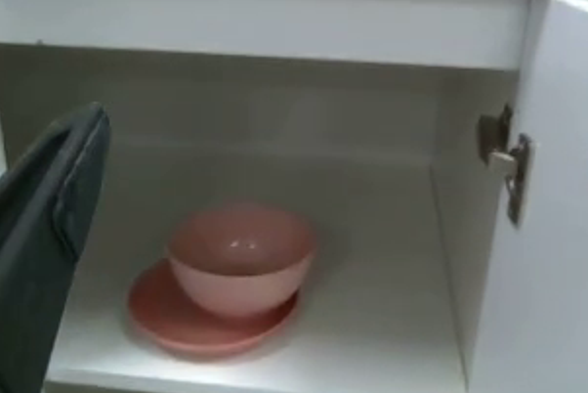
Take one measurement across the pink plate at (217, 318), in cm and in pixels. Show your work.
True size ≈ 14.4 cm
Opposite edges: (129, 296), (275, 334)
Size in pixels = √((275 - 129)² + (334 - 296)²) = 151 px
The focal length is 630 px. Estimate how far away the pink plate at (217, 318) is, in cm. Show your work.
Depth = focal length · true size / size in pixels = 630 · 14.4 / 151 = 60.1 cm
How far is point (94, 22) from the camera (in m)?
0.399
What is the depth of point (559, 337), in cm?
33.4
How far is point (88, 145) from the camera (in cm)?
10.7
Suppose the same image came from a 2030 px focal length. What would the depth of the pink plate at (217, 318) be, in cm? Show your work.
Depth = focal length · true size / size in pixels = 2030 · 14.4 / 151 = 193.6 cm
